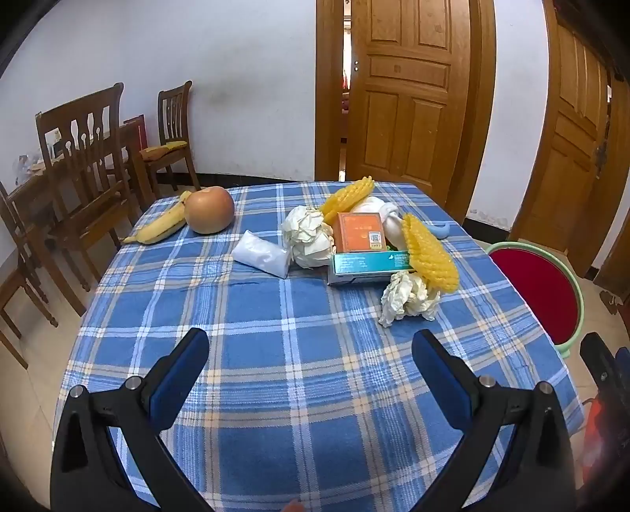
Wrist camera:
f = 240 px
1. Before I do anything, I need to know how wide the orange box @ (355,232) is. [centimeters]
The orange box @ (355,232) has a width of 5.0 centimeters.
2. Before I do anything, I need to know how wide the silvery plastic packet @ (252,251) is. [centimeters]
The silvery plastic packet @ (252,251) has a width of 3.2 centimeters.
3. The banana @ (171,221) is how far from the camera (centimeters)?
The depth of the banana @ (171,221) is 31.2 centimeters.
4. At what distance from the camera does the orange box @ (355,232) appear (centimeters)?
In camera coordinates, the orange box @ (355,232) has a depth of 22.6 centimeters.
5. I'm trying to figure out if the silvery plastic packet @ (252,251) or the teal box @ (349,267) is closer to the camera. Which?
Comparing the silvery plastic packet @ (252,251) and the teal box @ (349,267), the smaller distance from the camera belongs to the teal box.
